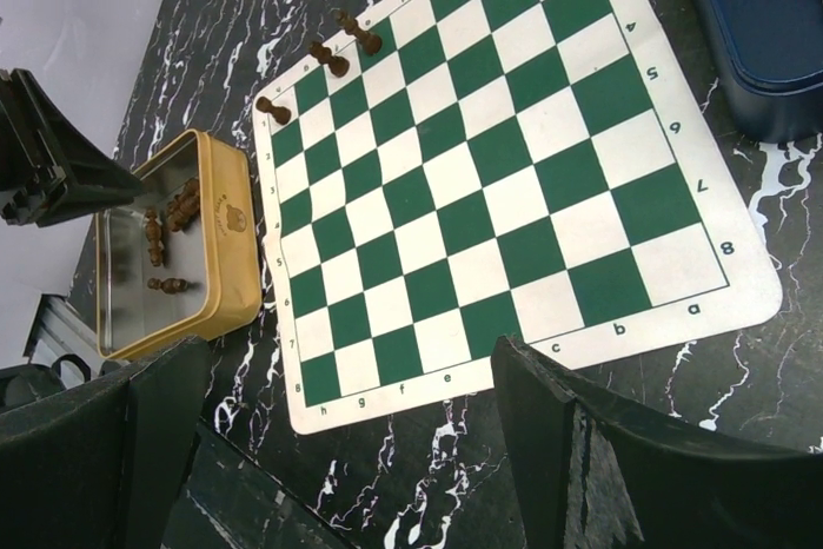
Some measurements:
Q: How far ahead of your fingertips is the board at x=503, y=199, counting only the way the gripper faces?
(1) 3.8 in (2) 2.0 in (3) 7.0 in
A: 3
Q: How far sideways must you move the gripper to be aligned with the board?
(1) 3.8 in right (2) 3.8 in left
A: 1
Q: how far ahead along the gripper direction is the blue tray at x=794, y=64
(1) 3.0 in (2) 6.5 in
A: 2
Q: What is the distance that the fingertips are from the dark brown pawn at x=319, y=52?
(1) 29.0 in (2) 13.6 in
A: 2
Q: Should the hand be moved left or right to match up with the blue tray?
(1) left (2) right
A: 2
